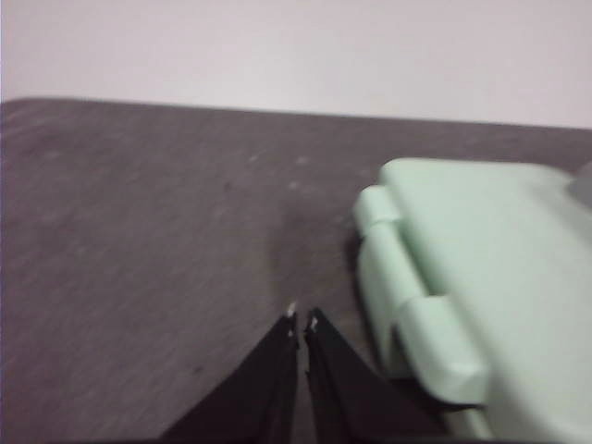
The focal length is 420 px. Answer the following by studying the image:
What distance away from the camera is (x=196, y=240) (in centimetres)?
38.1

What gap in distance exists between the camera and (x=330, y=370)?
0.281 feet

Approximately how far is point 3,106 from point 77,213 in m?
0.356

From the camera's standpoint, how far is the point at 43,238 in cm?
36.4

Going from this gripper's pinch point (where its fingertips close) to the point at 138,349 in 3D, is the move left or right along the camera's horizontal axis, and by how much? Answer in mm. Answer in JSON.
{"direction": "left", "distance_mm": 109}

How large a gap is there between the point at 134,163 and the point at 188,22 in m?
0.258

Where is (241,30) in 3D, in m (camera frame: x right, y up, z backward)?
(-0.092, 0.289, -0.633)

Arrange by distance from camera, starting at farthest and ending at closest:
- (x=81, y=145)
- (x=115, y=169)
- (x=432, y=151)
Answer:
(x=432, y=151) > (x=81, y=145) > (x=115, y=169)

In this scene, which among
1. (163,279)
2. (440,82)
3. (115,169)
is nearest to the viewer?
(163,279)

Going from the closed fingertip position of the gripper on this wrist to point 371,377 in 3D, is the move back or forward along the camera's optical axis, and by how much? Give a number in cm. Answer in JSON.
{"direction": "back", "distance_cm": 4.0}

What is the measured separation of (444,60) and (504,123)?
0.171m

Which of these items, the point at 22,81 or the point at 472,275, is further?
the point at 22,81

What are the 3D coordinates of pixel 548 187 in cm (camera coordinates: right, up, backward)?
(19.4, 2.8, -33.3)

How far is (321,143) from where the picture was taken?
60.4 cm

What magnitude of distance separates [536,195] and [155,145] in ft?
1.444

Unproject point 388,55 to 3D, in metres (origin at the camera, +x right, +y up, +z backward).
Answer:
(0.136, 0.267, -0.676)

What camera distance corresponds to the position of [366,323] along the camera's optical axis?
31.2 cm

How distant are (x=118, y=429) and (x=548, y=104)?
0.819 meters

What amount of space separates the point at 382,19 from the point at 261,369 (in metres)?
0.666

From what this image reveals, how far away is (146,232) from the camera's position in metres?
0.384

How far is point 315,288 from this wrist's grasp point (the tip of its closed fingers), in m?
0.219

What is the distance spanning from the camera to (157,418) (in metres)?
0.237

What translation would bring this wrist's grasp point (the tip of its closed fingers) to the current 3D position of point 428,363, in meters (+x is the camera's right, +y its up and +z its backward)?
(0.058, -0.036, -0.074)

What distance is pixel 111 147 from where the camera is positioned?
0.530 m

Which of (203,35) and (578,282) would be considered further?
(203,35)

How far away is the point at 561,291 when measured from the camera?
223mm
